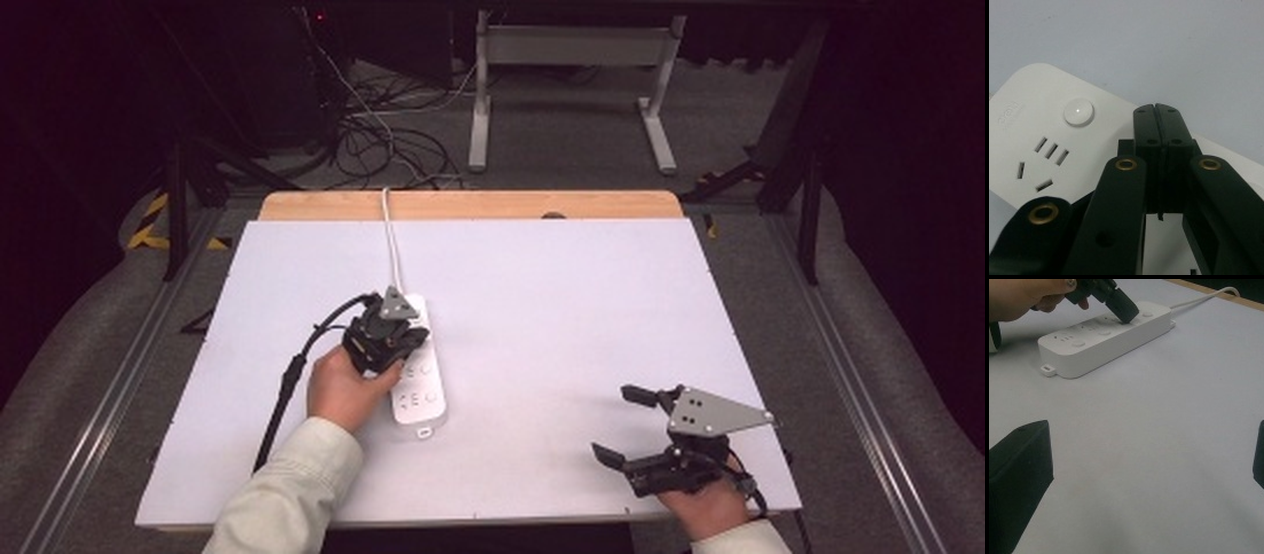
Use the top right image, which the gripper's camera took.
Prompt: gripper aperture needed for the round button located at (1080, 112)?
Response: approx. 1.5 cm

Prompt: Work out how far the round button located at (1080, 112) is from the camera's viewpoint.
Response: approx. 11.9 cm

